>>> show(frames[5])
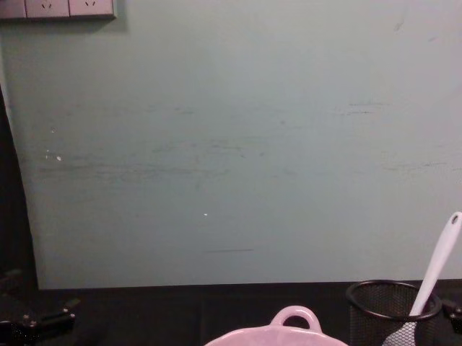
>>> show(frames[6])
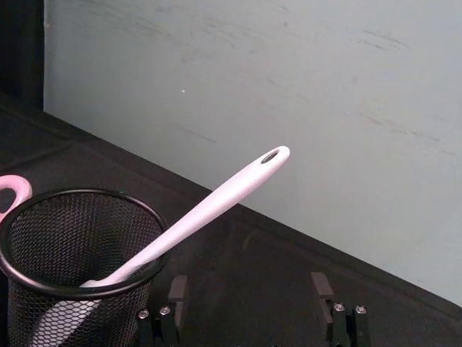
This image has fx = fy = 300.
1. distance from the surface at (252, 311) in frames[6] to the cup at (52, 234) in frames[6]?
19.4 cm
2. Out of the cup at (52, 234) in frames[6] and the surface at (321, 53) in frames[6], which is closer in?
the cup at (52, 234) in frames[6]
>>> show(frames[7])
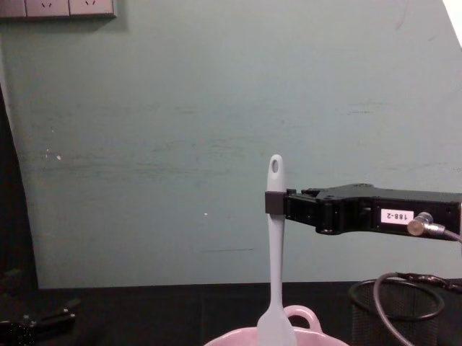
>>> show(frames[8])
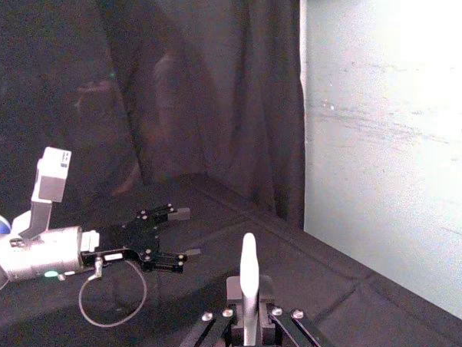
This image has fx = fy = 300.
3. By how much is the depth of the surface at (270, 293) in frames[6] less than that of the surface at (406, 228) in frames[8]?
43.2 cm
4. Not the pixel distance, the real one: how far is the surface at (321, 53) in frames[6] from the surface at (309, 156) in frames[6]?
22.4 cm
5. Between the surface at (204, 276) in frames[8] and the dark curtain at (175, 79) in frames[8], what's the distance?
54.0 cm
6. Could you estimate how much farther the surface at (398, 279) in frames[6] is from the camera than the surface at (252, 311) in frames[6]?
10.8 cm
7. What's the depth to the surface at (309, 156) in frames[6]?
70.1 cm
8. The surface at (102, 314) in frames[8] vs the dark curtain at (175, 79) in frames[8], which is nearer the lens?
the surface at (102, 314) in frames[8]
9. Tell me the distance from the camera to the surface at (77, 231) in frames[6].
20.4 cm
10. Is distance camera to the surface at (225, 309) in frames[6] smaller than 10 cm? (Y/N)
N
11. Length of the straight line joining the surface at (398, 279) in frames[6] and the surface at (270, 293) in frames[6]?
20.2 cm
